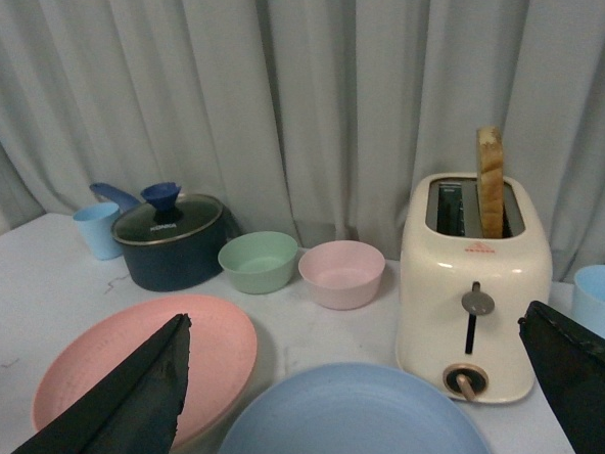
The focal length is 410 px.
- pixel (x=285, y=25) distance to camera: 19in
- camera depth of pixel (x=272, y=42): 20in
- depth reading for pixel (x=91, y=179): 31in
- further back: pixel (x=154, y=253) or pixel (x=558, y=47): pixel (x=154, y=253)
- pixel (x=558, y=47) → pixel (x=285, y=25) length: 12in
